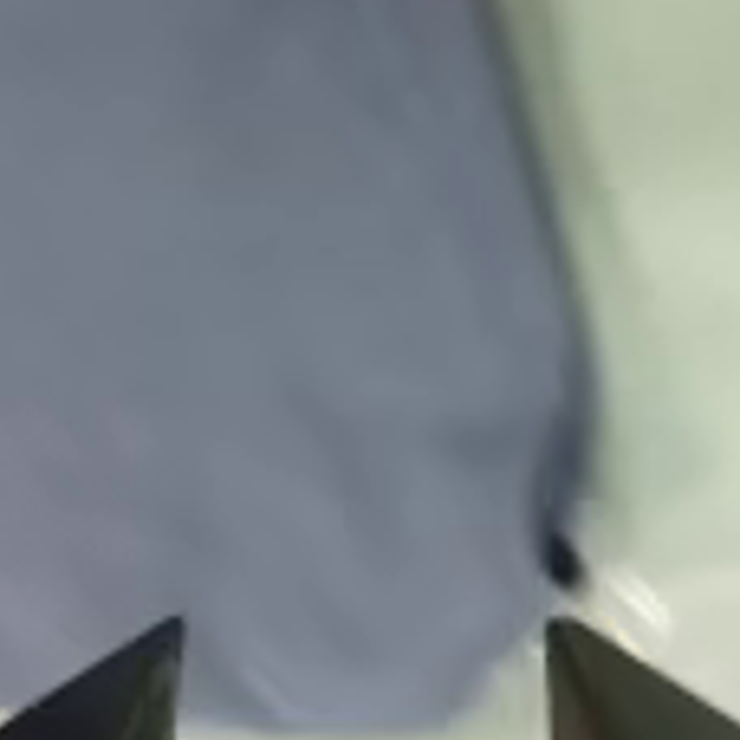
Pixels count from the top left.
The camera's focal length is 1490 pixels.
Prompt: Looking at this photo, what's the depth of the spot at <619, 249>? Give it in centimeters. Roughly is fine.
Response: 24

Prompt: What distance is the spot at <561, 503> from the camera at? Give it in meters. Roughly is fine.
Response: 0.26

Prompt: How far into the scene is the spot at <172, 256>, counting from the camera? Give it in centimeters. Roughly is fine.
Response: 30

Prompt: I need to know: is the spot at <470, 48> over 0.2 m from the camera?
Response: Yes

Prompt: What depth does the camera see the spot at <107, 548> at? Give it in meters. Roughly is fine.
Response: 0.34

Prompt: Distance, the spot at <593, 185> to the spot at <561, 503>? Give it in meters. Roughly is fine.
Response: 0.06

